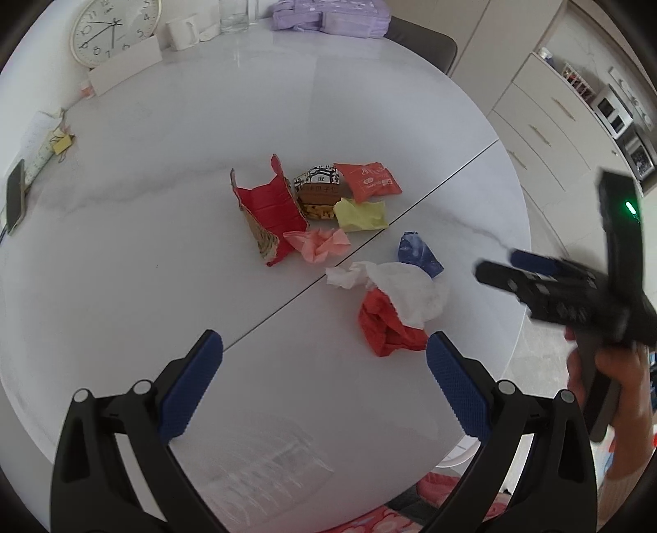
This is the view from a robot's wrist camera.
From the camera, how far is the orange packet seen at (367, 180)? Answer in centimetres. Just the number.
26.3

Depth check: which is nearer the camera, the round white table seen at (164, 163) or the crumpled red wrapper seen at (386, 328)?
crumpled red wrapper

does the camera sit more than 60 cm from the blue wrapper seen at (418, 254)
No.

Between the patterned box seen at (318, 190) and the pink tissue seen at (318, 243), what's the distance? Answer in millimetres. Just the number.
59

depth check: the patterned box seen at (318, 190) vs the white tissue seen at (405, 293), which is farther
patterned box

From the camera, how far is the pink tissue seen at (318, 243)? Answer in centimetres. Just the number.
23.6

